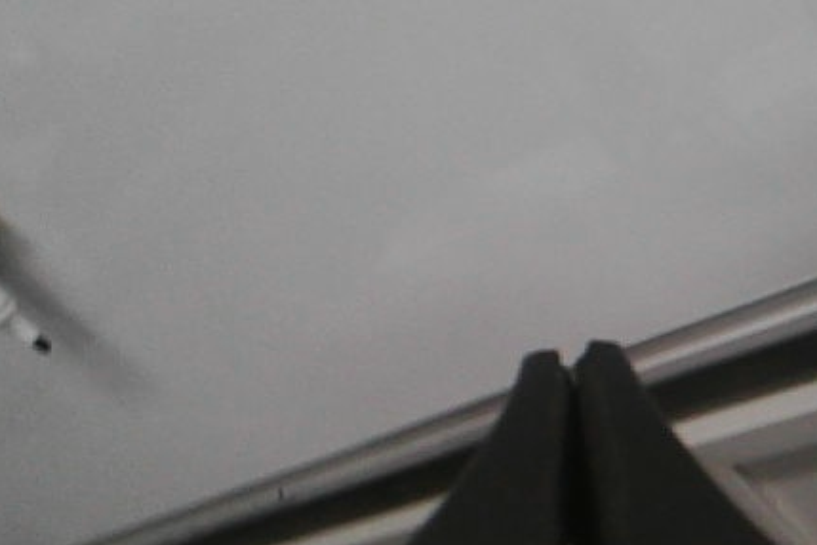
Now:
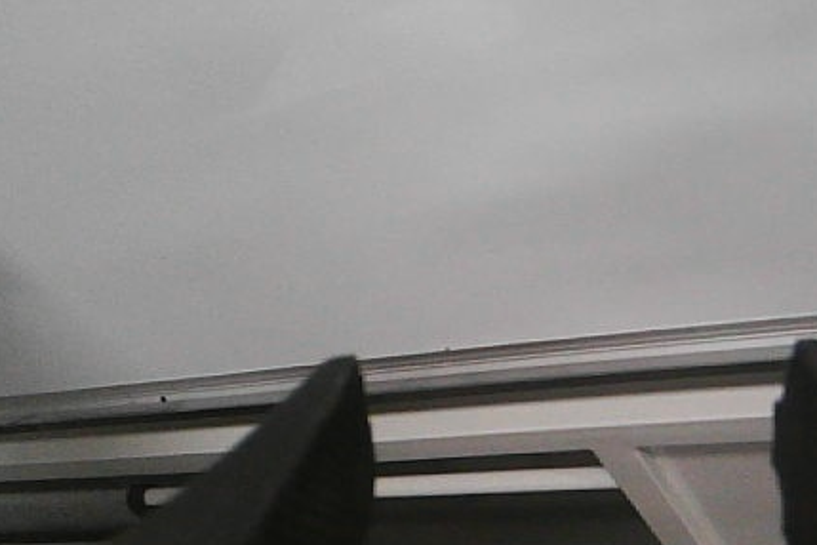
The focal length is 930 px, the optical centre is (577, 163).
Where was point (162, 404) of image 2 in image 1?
[281, 500]
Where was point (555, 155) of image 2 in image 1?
[561, 137]
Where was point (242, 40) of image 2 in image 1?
[278, 82]
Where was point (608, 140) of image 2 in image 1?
[603, 109]
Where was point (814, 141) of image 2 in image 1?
[788, 66]
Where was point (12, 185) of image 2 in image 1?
[121, 274]
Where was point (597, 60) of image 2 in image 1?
[570, 27]
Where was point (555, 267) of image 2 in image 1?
[593, 263]
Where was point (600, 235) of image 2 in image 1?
[625, 216]
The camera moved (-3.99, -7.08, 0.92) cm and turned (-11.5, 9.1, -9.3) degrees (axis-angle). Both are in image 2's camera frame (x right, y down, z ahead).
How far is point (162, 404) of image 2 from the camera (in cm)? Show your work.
Match in image 1: (281, 500)
Lens distortion: small
Without the rotation = (281, 500) rotated by (11.5, -9.1, 9.3) degrees = (89, 252)
Shift in y = 252 - 404 = -152 px
Pixels from centre = 252 - 163 = 89 px
Depth = (focal length * move down - pixels from centre * move ahead) / shift = (930 * (-7.08) - 89 * 0.92) / (-152) = (-6584.4 - 81.88) / (-152) = -6666.28 / (-152) = 43.9 cm
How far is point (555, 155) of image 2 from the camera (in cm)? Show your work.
Match in image 1: (561, 137)
Lens distortion: small
Without the rotation = (561, 137) rotated by (11.5, -9.1, 9.3) degrees = (430, -70)
Shift in y = -70 - 155 = -225 px
Pixels from centre = -70 - 163 = -233 px
Depth = (focal length * move down - pixels from centre * move ahead) / shift = (930 * (-7.08) - (-233) * 0.92) / (-225) = (-6584.4 - (-214.36)) / (-225) = -6370.04 / (-225) = 28.3 cm
